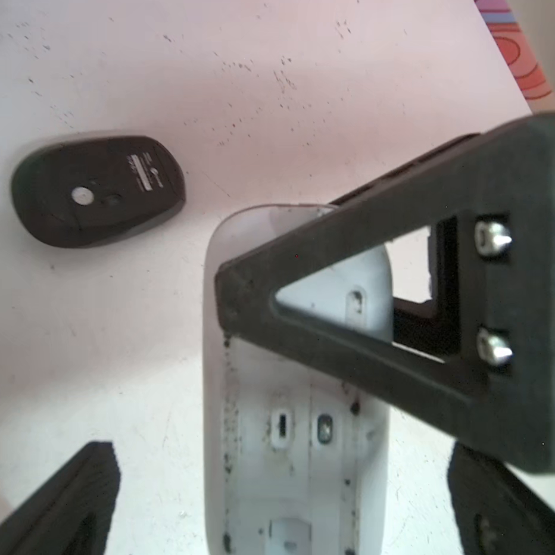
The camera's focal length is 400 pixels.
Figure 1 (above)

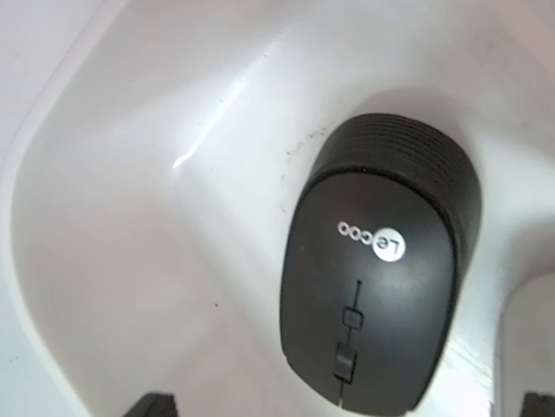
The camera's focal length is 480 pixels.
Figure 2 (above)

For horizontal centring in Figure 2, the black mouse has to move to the left.
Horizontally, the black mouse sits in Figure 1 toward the left.
